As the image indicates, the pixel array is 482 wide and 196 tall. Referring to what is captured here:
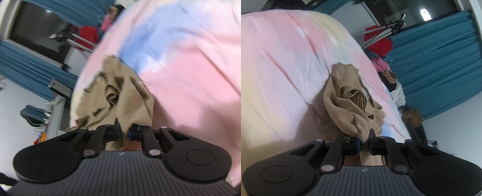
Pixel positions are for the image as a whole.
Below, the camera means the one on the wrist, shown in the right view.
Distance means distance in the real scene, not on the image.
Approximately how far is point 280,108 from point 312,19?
38.9 cm

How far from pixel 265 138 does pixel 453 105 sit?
8.642 feet

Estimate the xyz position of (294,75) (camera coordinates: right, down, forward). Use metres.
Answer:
(-0.141, -0.048, 0.236)

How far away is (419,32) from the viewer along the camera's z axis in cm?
148.4

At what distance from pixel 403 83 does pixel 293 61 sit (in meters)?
1.899

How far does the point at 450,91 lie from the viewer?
6.061 ft

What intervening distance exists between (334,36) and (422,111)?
214.0 centimetres

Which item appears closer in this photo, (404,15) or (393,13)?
(404,15)

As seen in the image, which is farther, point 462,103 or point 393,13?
point 462,103

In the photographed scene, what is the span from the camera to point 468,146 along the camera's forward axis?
4.110 ft

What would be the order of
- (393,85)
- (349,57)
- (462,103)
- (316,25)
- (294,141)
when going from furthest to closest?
1. (462,103)
2. (393,85)
3. (349,57)
4. (316,25)
5. (294,141)

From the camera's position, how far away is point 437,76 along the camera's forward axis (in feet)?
5.802

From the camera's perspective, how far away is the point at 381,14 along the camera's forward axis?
5.178ft

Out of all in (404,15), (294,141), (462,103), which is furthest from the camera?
(462,103)

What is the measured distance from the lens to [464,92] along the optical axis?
5.926 ft

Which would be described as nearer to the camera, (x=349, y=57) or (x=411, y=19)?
(x=349, y=57)

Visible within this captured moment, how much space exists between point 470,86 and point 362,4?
2390 mm

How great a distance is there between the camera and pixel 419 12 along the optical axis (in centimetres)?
146.1

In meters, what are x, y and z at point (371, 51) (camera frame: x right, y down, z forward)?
(0.123, -0.605, 1.550)

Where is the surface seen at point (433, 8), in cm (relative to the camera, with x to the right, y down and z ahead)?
(113.9, -144.5, 136.7)

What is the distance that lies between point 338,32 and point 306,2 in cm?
92.6

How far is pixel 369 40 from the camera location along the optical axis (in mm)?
1229

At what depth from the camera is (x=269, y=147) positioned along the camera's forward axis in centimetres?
13.2
